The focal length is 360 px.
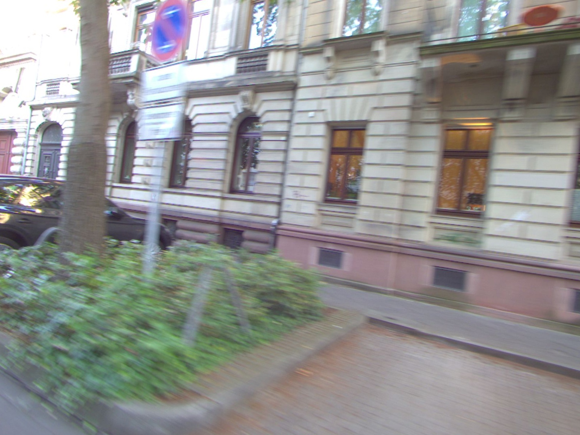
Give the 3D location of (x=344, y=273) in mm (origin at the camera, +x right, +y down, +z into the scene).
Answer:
(1244, 1238, 8194)

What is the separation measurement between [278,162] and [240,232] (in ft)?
7.40

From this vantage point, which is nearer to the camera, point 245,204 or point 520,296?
point 520,296

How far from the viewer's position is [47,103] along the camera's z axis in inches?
577

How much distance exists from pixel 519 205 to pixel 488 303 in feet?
6.21

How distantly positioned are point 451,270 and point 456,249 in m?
0.43

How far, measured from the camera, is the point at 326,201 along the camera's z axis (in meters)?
8.97

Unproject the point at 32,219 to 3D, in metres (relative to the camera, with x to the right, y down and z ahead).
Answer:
(-4.06, 0.02, 5.55)

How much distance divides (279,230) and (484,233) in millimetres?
4643

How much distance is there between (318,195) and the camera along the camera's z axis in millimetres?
8801

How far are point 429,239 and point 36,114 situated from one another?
659 inches

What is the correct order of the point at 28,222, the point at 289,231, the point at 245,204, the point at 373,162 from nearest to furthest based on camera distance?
the point at 28,222 < the point at 373,162 < the point at 289,231 < the point at 245,204

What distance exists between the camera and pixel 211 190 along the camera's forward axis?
10.4m

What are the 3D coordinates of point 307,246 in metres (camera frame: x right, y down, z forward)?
(0.43, 0.68, 8.69)

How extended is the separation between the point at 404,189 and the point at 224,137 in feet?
17.5

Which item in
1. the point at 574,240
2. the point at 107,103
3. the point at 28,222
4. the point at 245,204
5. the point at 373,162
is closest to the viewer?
the point at 107,103

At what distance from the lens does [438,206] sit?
783 centimetres

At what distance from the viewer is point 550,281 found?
6497 mm

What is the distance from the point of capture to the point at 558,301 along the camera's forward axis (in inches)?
253

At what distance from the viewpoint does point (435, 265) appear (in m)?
7.39

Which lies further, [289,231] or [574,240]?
[289,231]

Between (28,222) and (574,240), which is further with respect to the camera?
(574,240)

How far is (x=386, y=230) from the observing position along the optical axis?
786 centimetres
